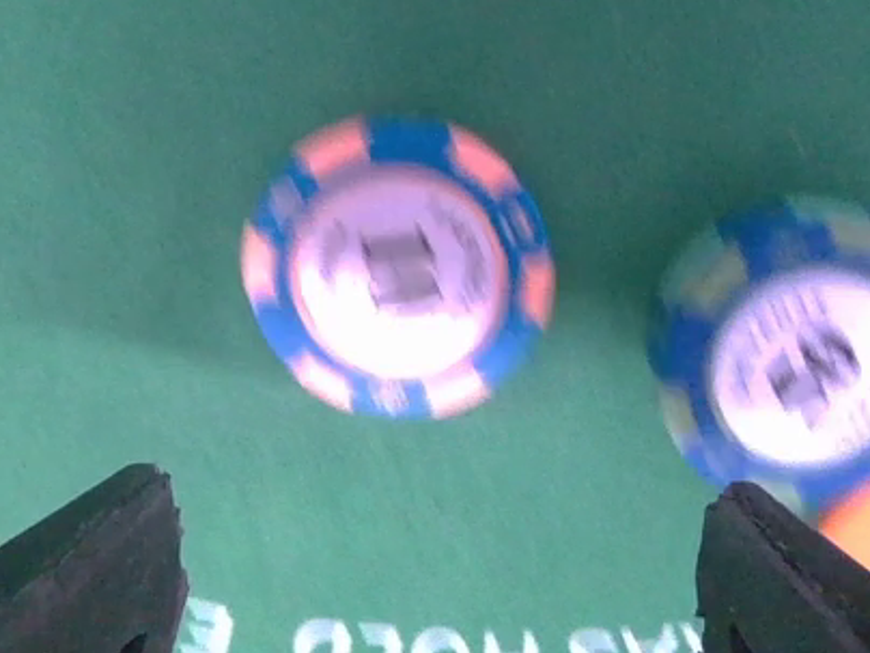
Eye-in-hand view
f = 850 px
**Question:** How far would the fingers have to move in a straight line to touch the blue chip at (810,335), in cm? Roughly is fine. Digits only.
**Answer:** 5

